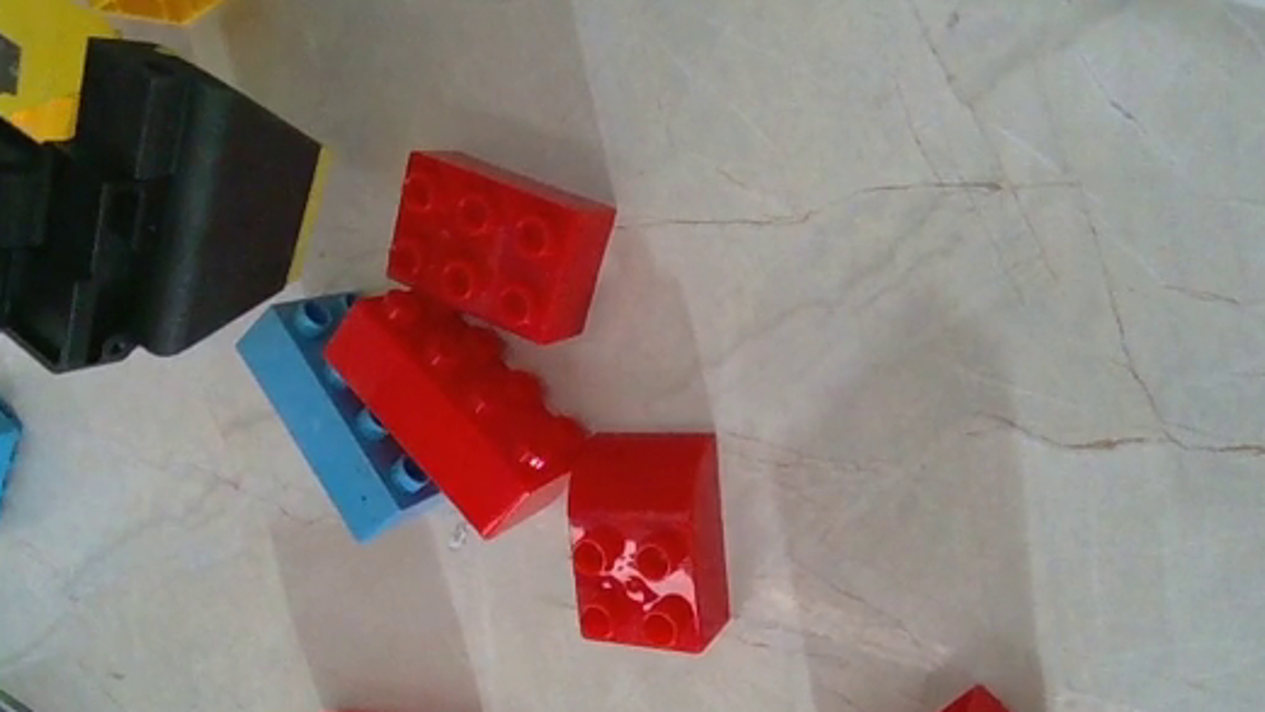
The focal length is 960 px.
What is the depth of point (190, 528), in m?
0.333
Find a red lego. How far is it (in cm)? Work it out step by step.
Position in the image: (506, 249)
Edge pixels: (400, 213), (597, 283)
Apparent size = sqrt((597 - 400)**2 + (283 - 213)**2) = 209 px
Physical size ~ 5.0 cm
Depth = focal length * physical size / apparent size = 960 * 5.0 / 209 = 23.0 cm
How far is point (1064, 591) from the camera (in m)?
0.192
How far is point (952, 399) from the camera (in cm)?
19.5
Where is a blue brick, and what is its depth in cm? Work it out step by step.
Position in the image: (377, 487)
Edge pixels: (286, 305), (403, 518)
Apparent size = sqrt((403 - 286)**2 + (518 - 305)**2) = 243 px
Physical size ~ 6.3 cm
Depth = focal length * physical size / apparent size = 960 * 6.3 / 243 = 24.9 cm
